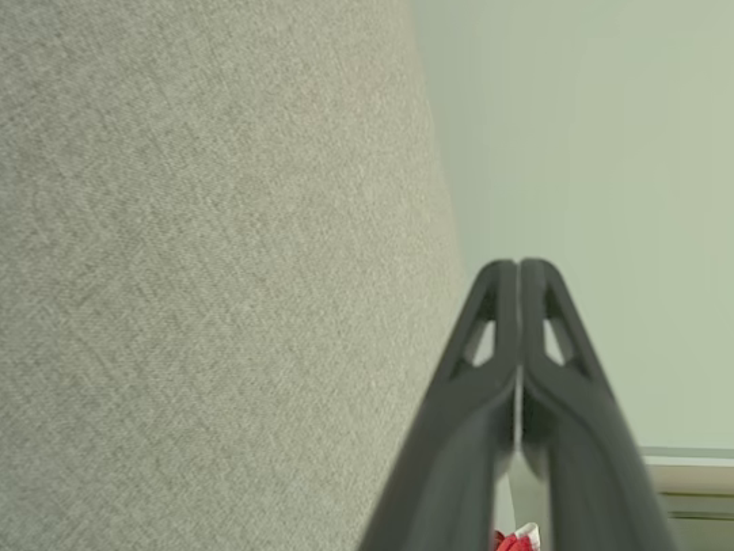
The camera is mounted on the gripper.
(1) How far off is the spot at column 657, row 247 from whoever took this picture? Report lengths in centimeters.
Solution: Around 80.8 cm.
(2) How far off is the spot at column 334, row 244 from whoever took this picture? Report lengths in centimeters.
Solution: Around 27.2 cm.
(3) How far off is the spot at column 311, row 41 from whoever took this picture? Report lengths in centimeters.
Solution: Around 25.9 cm.
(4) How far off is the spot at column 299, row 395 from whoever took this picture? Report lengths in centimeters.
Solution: Around 24.9 cm.
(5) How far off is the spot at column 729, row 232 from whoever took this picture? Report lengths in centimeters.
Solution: Around 76.6 cm.
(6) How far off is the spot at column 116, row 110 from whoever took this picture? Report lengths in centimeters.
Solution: Around 17.4 cm.
